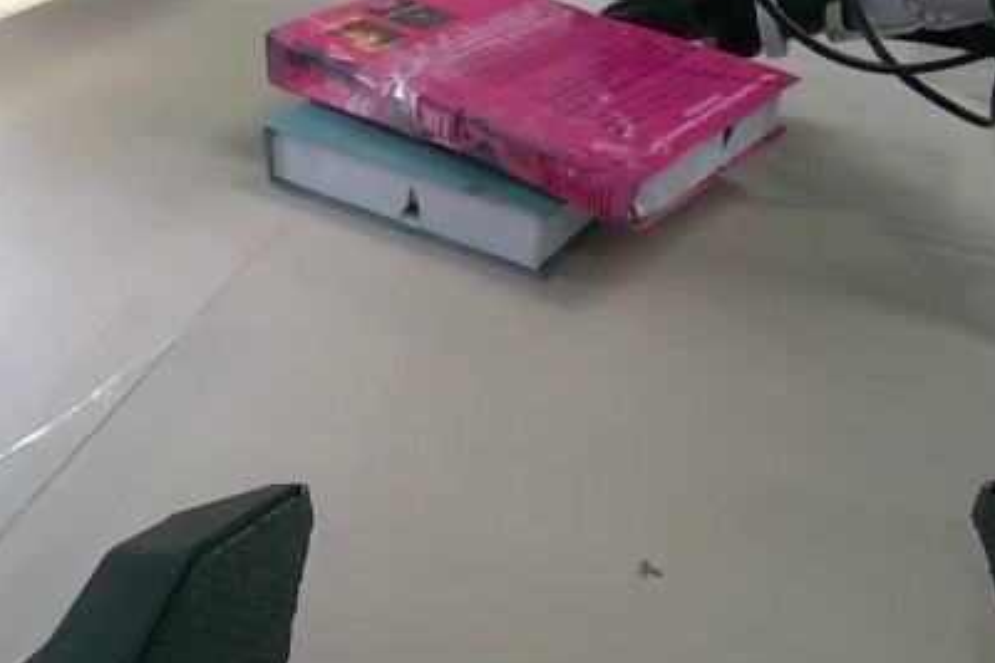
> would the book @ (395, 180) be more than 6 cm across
no
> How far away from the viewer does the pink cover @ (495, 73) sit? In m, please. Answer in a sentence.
Looking through the camera, the pink cover @ (495, 73) is about 0.456 m away.
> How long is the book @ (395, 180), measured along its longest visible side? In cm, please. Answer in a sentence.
Based on the photo, the length of the book @ (395, 180) is estimated at 15.3 cm.
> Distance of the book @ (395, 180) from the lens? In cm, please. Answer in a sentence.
The depth of the book @ (395, 180) is 43.9 cm.
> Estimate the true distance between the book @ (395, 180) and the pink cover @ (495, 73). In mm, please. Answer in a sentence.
The distance from the book @ (395, 180) to the pink cover @ (495, 73) is 72 mm.
